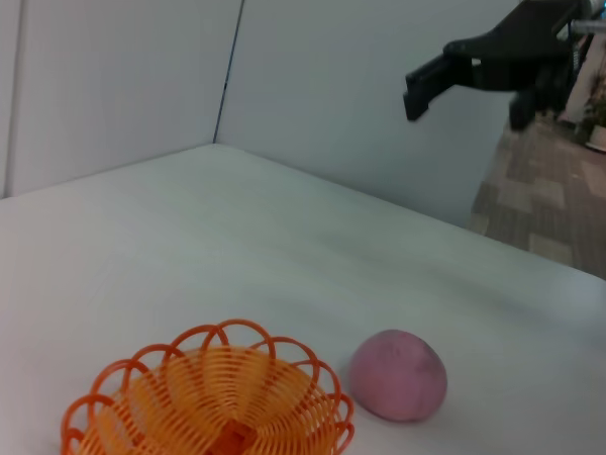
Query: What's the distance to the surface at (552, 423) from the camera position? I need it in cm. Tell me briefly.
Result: I'd estimate 44.0 cm.
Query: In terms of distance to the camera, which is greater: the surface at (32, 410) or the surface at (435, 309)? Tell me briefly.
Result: It would be the surface at (435, 309).
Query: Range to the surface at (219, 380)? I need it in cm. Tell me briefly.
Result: It's roughly 34.9 cm from the lens.
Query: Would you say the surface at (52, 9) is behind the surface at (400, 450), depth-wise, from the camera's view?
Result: yes
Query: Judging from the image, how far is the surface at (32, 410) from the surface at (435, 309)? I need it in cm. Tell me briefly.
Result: It comes to 35.5 cm.
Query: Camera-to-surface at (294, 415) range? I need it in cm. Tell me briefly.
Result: Its depth is about 34.7 cm.
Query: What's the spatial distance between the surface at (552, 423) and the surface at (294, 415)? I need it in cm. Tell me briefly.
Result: About 20.7 cm, straight-line.
